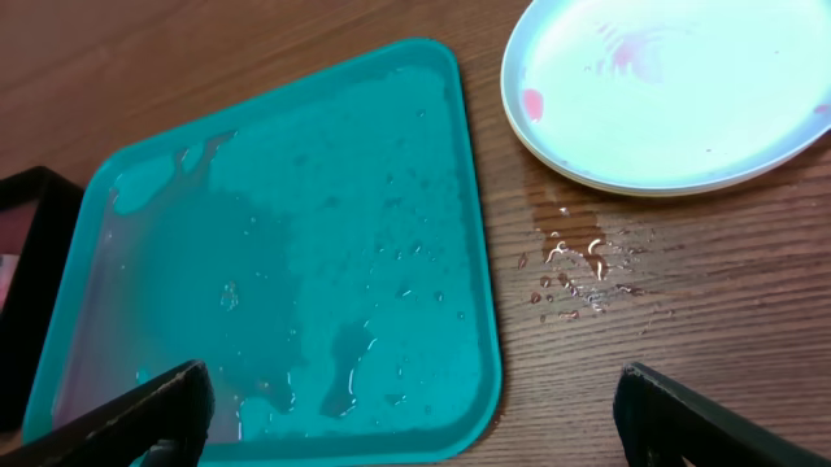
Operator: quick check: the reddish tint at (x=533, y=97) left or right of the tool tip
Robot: right
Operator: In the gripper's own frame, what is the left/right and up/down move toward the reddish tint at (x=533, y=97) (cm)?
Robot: right by 8.1 cm / up by 3.5 cm
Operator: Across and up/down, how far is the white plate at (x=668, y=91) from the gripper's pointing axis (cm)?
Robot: right by 15.4 cm / up by 4.4 cm
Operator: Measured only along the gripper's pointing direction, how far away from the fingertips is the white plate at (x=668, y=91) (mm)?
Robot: about 194 mm
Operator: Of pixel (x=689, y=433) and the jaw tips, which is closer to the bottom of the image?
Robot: pixel (x=689, y=433)
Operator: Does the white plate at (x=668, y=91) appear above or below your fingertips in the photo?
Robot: above
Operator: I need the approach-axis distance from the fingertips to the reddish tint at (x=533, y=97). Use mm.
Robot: about 226 mm
